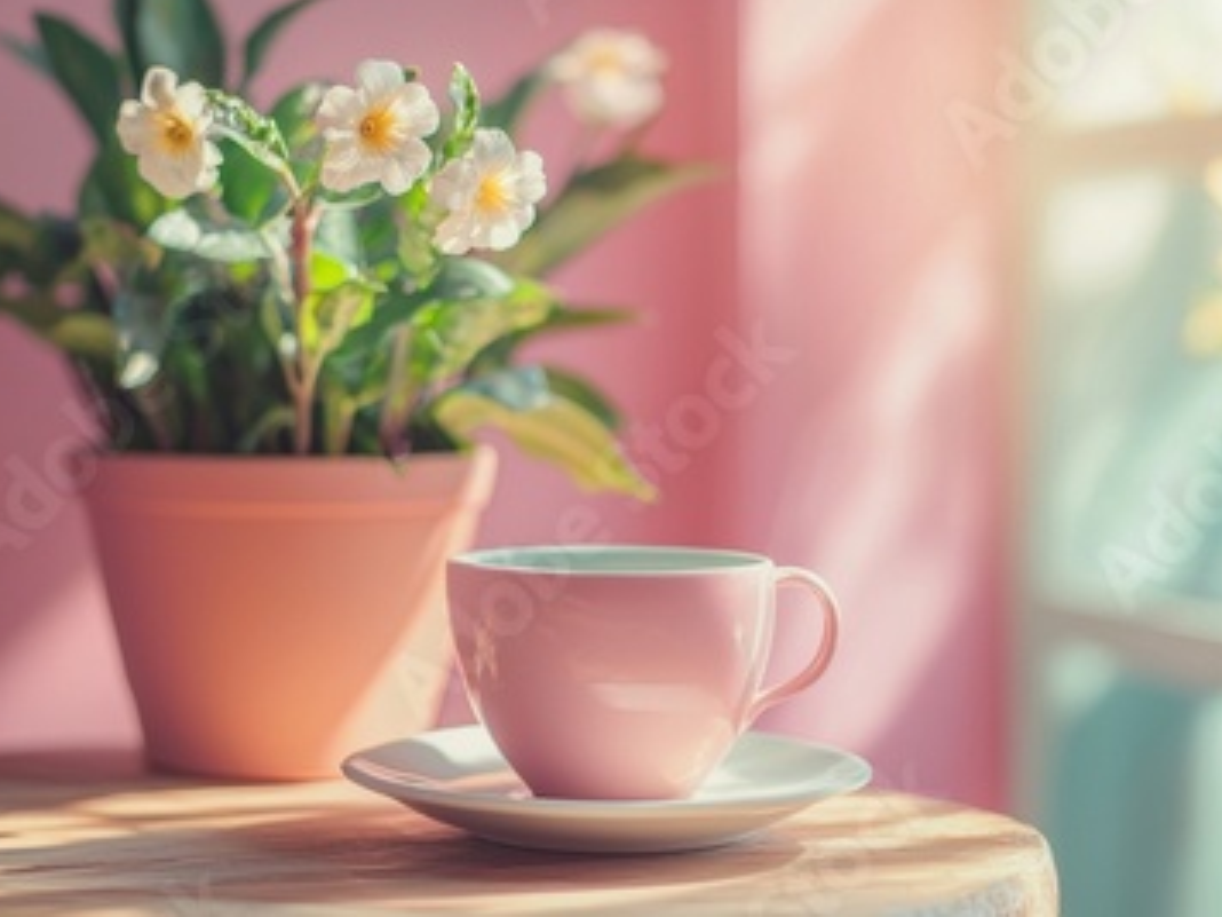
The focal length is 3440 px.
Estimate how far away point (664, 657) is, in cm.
93.4
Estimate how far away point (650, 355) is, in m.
1.365
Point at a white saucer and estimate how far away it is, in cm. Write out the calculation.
Position in the image: (602, 822)
Edges: (341, 767), (870, 781)
Apparent span = √((870 - 341)² + (781 - 767)²) = 529 px
Actual span ≈ 14.5 cm
Depth = focal length × actual span / apparent span = 3440 × 14.5 / 529 = 94.3 cm
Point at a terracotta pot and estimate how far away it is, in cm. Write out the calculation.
Position in the image: (283, 602)
Edges: (118, 633), (468, 540)
Apparent span = √((468 - 118)² + (633 - 540)²) = 362 px
Actual span ≈ 11.3 cm
Depth = focal length × actual span / apparent span = 3440 × 11.3 / 362 = 107.4 cm
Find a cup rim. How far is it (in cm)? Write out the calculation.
Position in the image: (581, 551)
Edges: (451, 558), (774, 561)
Apparent span = √((774 - 451)² + (561 - 558)²) = 323 px
Actual span ≈ 9.2 cm
Depth = focal length × actual span / apparent span = 3440 × 9.2 / 323 = 98.0 cm
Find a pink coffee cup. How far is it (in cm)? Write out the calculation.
Position in the image: (623, 661)
Edges: (461, 664), (832, 654)
Apparent span = √((832 - 461)² + (664 - 654)²) = 371 px
Actual span ≈ 10.1 cm
Depth = focal length × actual span / apparent span = 3440 × 10.1 / 371 = 93.6 cm
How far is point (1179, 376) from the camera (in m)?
1.333
